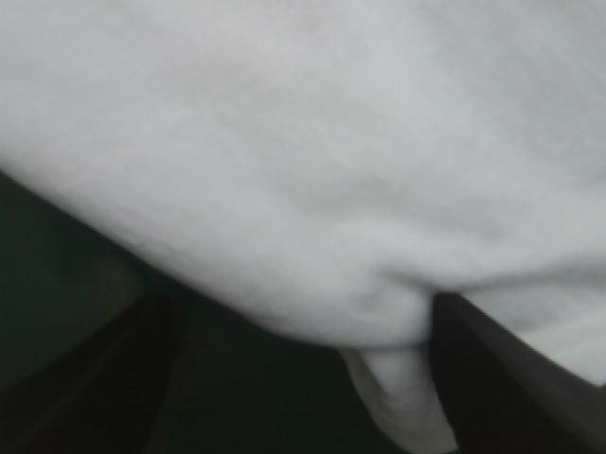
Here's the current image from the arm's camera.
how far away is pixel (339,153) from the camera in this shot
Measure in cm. 10.1 cm.
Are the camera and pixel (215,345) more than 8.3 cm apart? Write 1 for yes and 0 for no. 1
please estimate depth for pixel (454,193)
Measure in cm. 10.7 cm.
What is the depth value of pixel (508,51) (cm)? 10.4 cm.
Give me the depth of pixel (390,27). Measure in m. 0.099 m.
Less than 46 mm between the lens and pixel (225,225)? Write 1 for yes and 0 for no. 0
